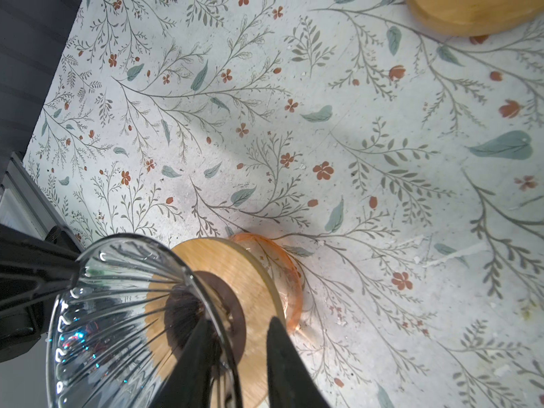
Q1. What depth does the camera see the point at (67, 79) at?
A: 327 mm
B: 190 mm
C: 562 mm
A1. A

Q2. Compute the depth difference, the point at (139, 50) minus the point at (479, 336).
A: 165 mm
B: 94 mm
A2. B

Q3. Which of the point at (213, 109) and the point at (248, 292) is at the greater distance from the camera?
A: the point at (248, 292)
B: the point at (213, 109)
A3. B

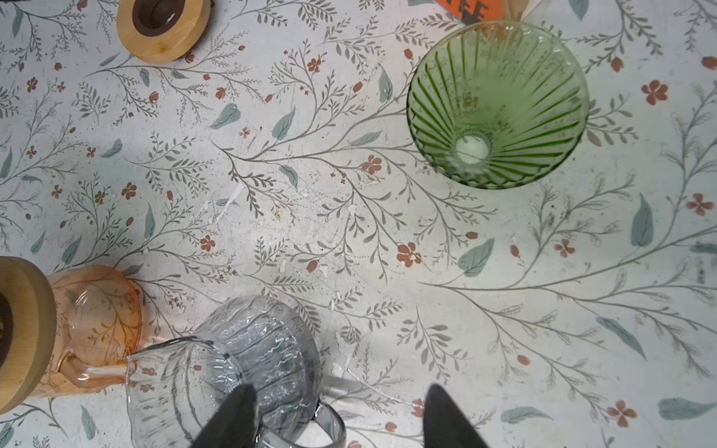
Q4. What depth does the camera see the wooden collar at pixel (17, 339) at?
A: 471 mm
B: 312 mm
C: 137 mm
D: 207 mm
A4. D

Q5. Which of the point at (554, 306) and the point at (233, 168) is at the greater distance from the camera?
A: the point at (554, 306)
B: the point at (233, 168)
A5. B

